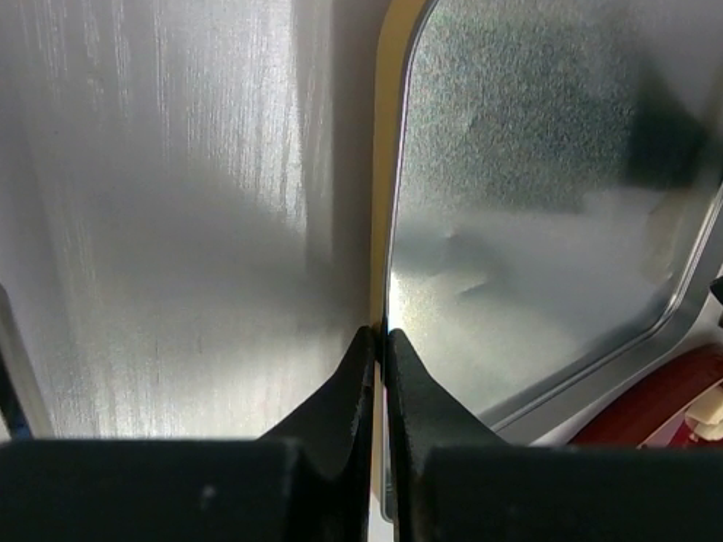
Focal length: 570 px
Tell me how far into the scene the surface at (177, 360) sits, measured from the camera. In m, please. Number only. 0.131
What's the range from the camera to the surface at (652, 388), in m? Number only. 0.297
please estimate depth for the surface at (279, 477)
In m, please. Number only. 0.033
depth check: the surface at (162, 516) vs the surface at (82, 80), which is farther surface at (82, 80)
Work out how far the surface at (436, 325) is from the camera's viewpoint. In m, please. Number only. 0.177
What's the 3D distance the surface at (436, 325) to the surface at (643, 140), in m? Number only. 0.095
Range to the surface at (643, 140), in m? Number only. 0.187
